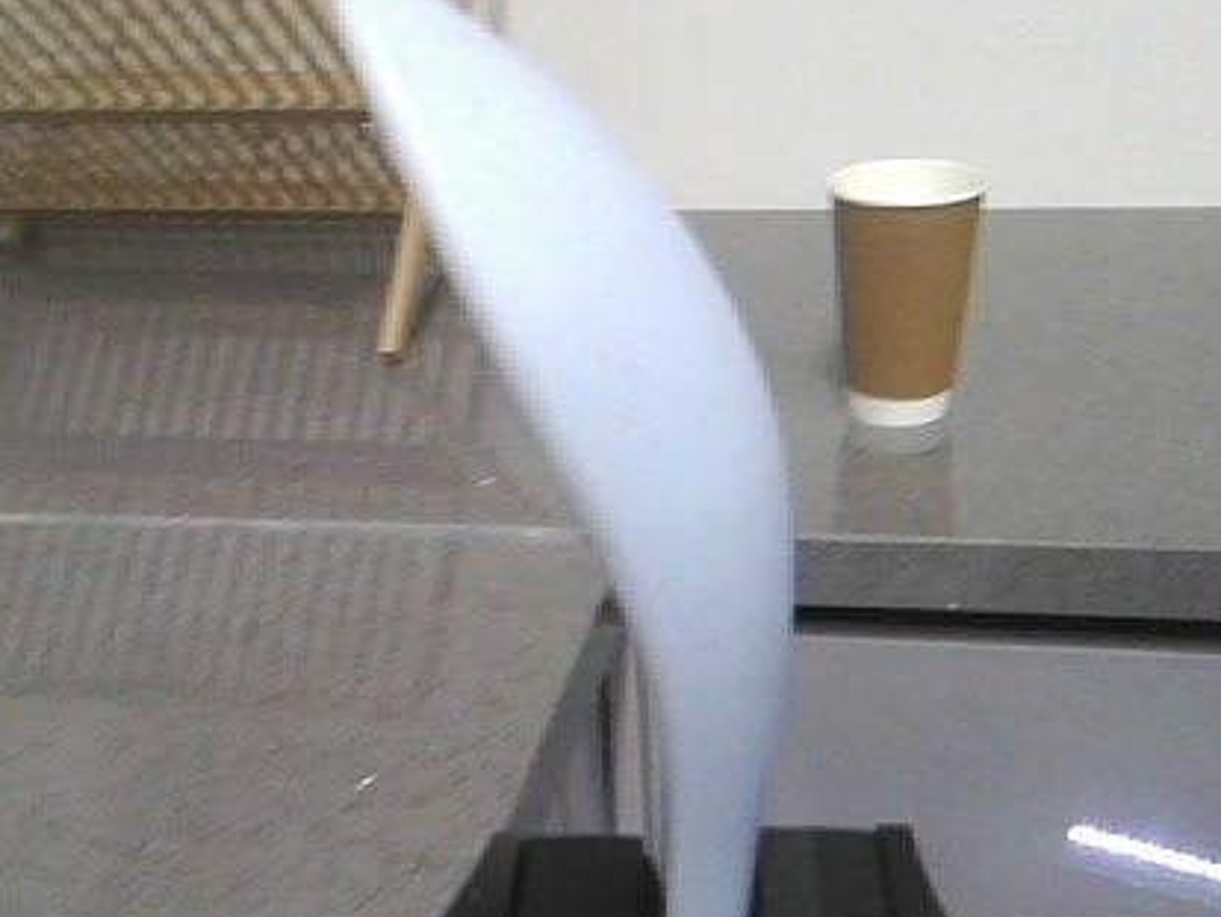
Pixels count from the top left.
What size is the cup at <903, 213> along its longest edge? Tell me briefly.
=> 14.9 cm.
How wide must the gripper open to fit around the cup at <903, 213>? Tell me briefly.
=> Best guess: 6.7 cm.
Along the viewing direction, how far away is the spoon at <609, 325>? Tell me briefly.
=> Roughly 9.4 cm.
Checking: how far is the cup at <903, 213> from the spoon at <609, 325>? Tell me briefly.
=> About 68.2 cm apart.
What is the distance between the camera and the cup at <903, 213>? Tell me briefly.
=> Around 74.6 cm.
